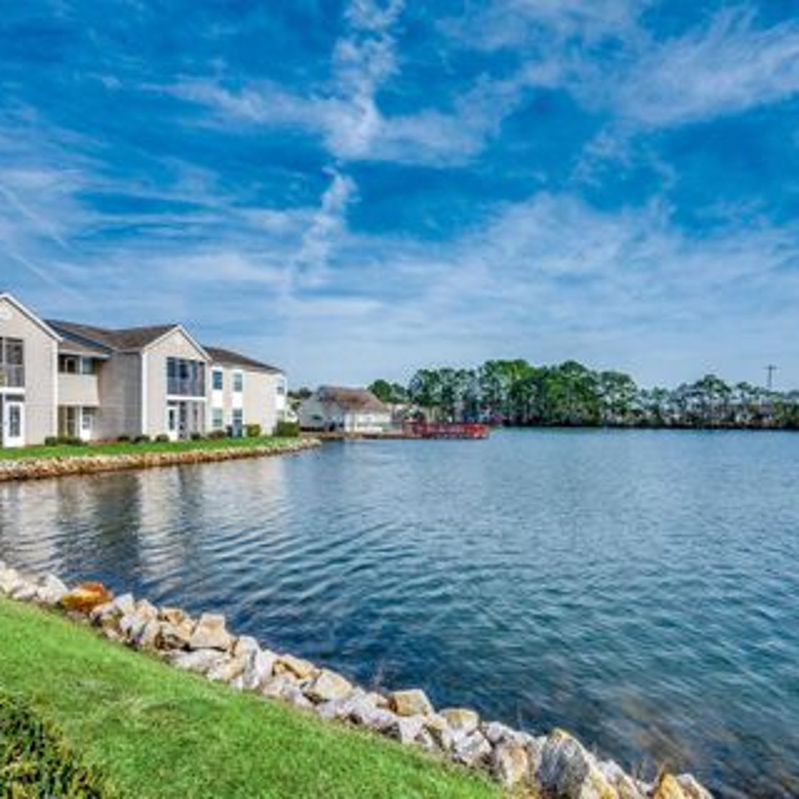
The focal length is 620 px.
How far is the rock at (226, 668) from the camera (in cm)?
661.9
